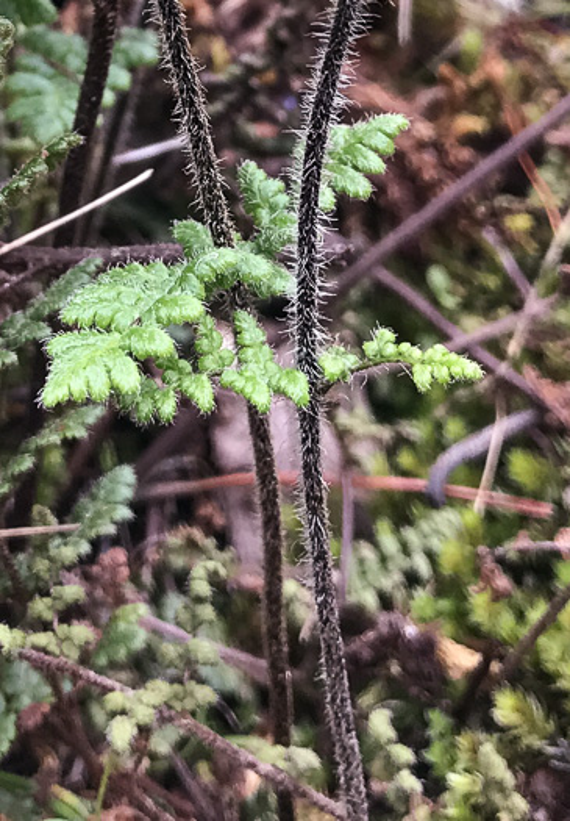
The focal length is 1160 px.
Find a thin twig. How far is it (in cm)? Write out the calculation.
Pixel: (255, 419)
Endpoints: (174, 0), (292, 820)
Size in the image = sqrt((292 - 174)^2 + (820 - 0)^2) = 828 px
Actual size: about 5.7 cm
Depth = focal length * actual size / size in the image = 1160 * 5.7 / 828 = 8.0 cm
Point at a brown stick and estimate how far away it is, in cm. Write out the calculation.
Pixel: (356, 480)
Endpoints: (141, 490), (550, 505)
Size in the image = sqrt((550 - 141)^2 + (505 - 490)^2) = 409 px
Actual size: about 4.4 cm
Depth = focal length * actual size / size in the image = 1160 * 4.4 / 409 = 12.5 cm
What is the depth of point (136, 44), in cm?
11.8
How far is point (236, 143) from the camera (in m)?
0.151
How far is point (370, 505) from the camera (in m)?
0.125
